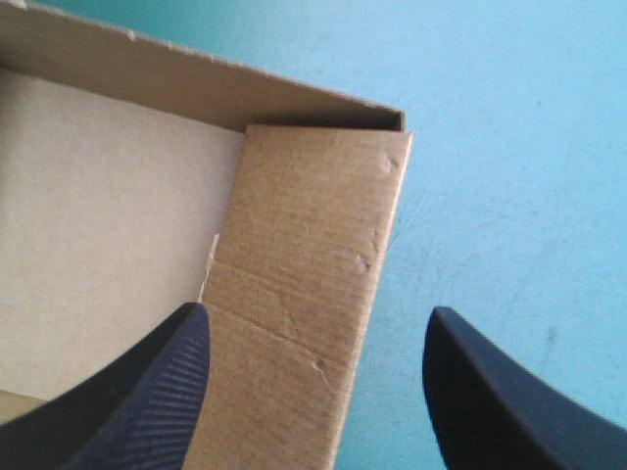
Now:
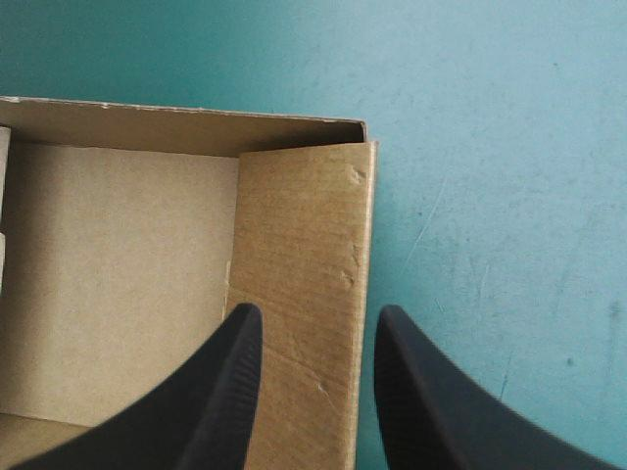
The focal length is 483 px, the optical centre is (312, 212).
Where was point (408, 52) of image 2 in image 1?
[413, 62]
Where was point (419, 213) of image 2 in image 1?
[399, 219]
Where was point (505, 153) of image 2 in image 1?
[483, 176]
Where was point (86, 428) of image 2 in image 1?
[10, 396]
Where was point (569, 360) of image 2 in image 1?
hidden
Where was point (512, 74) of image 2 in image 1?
[501, 105]
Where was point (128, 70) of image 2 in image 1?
[121, 12]
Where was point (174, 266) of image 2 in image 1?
[142, 232]
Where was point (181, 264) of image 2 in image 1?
[150, 231]
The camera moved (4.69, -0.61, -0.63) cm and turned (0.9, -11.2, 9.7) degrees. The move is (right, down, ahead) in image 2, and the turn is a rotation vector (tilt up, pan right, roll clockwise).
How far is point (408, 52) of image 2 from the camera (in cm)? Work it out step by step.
Same point in image 1: (413, 62)
Lens distortion: small
With the camera's turn undone = (413, 62) rotated by (-0.9, 11.2, -9.7) degrees = (487, 38)
Shift in x = 487 - 408 = 79 px
Pixels from centre = 487 - 312 = 175 px
Depth = (focal length × move right - pixels from centre × move ahead) / shift = (483 × 4.69 - 175 × (-0.63)) / 79 = (2265.27 - (-110.25)) / 79 = 2375.52 / 79 = 30.1 cm
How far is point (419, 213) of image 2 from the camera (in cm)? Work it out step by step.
Same point in image 1: (399, 219)
Lens distortion: small
With the camera's turn undone = (399, 219) rotated by (-0.9, 11.2, -9.7) degrees = (502, 203)
Shift in x = 502 - 419 = 83 px
Pixels from centre = 502 - 312 = 190 px
Depth = (focal length × move right - pixels from centre × move ahead) / shift = (483 × 4.69 - 190 × (-0.63)) / 83 = (2265.27 - (-119.7)) / 83 = 2384.97 / 83 = 28.7 cm
